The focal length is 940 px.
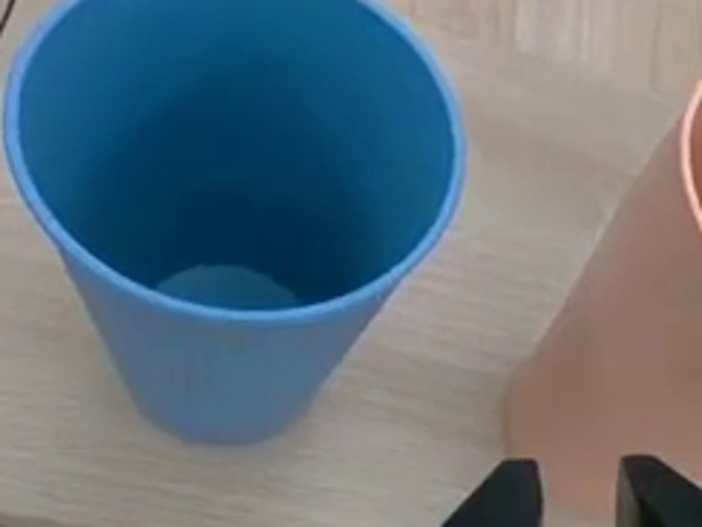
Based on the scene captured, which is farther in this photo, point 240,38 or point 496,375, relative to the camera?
point 496,375

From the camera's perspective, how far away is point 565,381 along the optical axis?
22.3cm

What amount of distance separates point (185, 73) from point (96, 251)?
0.050 m

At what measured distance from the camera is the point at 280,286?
27.6cm

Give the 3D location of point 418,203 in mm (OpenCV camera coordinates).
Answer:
(14, -12, 192)

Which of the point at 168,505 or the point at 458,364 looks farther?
the point at 458,364

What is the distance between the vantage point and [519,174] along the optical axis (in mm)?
313

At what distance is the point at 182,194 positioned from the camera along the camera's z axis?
0.812ft

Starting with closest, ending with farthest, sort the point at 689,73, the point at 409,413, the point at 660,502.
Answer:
the point at 660,502, the point at 409,413, the point at 689,73

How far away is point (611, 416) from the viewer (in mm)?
207

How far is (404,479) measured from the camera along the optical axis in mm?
255

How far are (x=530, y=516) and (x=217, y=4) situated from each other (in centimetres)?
14.4

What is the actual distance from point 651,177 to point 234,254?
13.3 centimetres

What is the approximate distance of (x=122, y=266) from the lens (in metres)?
0.253

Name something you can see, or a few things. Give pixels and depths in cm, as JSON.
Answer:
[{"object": "blue cup", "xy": [237, 188], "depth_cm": 24.8}]

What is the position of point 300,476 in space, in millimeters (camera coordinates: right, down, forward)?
(-13, 57, 251)

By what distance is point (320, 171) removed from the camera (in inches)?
9.10

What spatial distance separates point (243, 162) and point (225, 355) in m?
0.076
